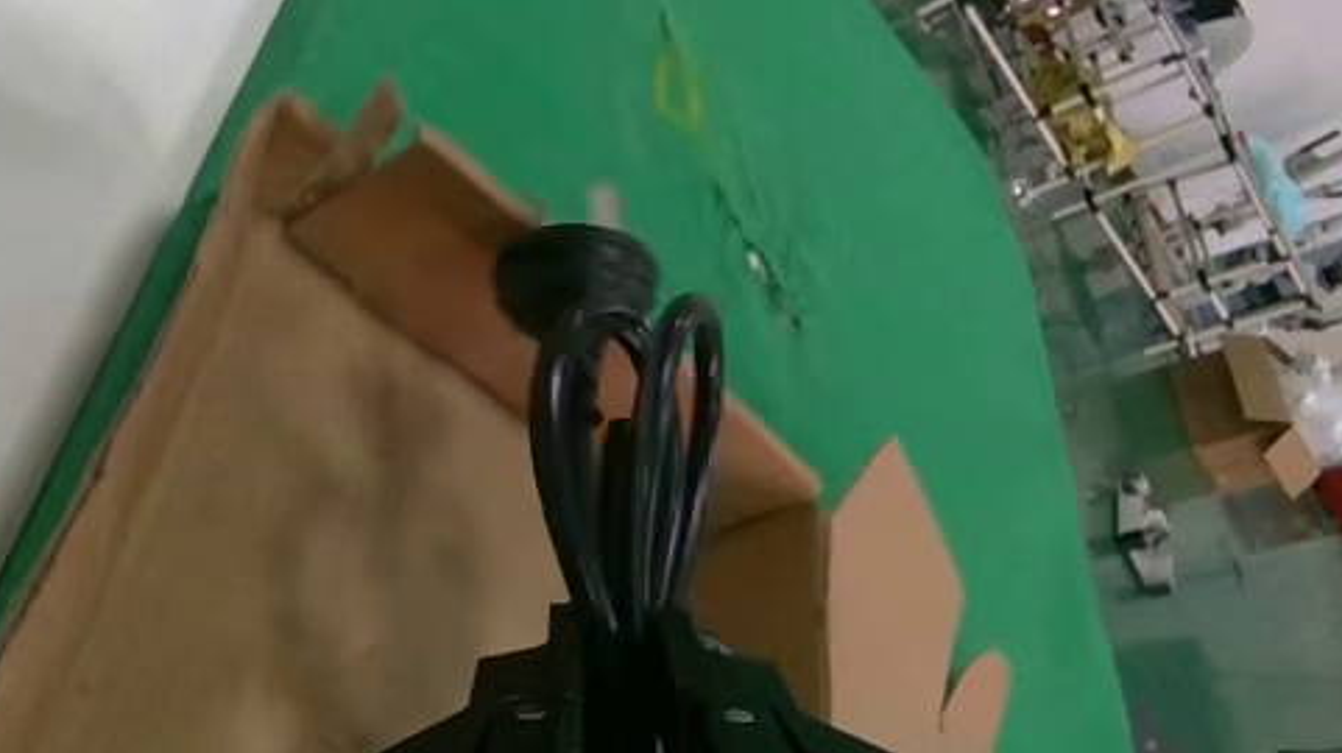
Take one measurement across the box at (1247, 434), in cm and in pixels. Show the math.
Physical size ≈ 60.3 cm
Endpoints: (1220, 351), (1264, 486)
Size in the image = √((1264 - 1220)² + (486 - 351)²) = 142 px
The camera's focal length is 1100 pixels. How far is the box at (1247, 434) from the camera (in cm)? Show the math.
Distance from the camera = focal length · physical size / size in the image = 1100 · 60.3 / 142 = 467.1 cm
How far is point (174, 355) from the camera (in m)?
0.202
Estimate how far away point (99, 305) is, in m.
0.239
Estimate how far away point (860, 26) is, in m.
0.725
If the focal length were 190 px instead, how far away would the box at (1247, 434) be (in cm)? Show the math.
Distance from the camera = focal length · physical size / size in the image = 190 · 60.3 / 142 = 80.7 cm
